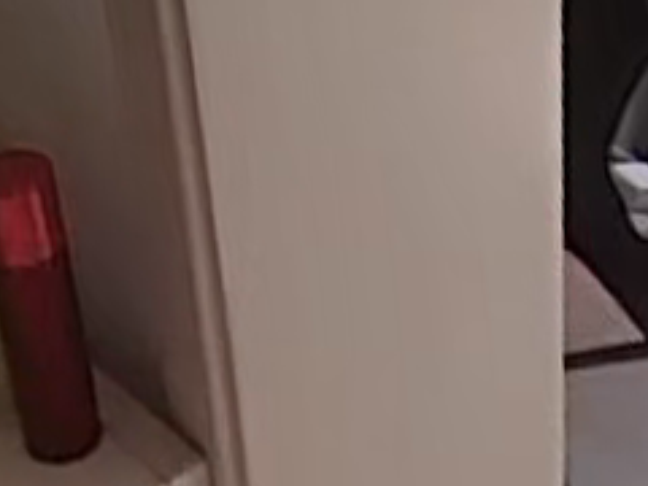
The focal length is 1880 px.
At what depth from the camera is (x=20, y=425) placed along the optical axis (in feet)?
3.473

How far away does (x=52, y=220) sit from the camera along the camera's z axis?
97.3cm

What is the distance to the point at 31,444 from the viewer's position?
3.488 ft

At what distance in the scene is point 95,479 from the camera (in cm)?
105.8

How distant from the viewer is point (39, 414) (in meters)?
1.055

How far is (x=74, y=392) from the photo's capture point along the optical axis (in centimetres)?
104.7

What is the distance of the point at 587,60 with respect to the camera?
1.242 meters
